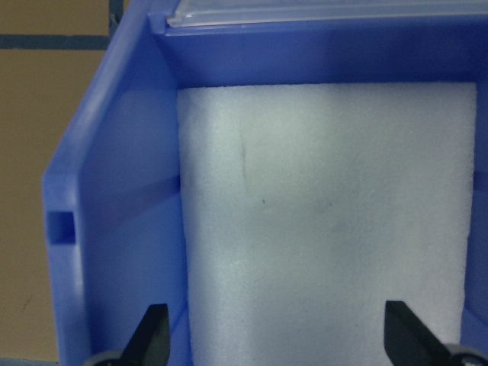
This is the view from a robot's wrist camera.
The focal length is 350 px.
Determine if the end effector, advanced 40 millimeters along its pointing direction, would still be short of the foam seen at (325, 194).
yes
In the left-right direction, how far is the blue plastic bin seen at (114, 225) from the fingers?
65 millimeters to the left
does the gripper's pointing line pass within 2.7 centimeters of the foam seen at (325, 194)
no
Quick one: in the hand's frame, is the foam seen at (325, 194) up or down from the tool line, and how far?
45 millimeters up
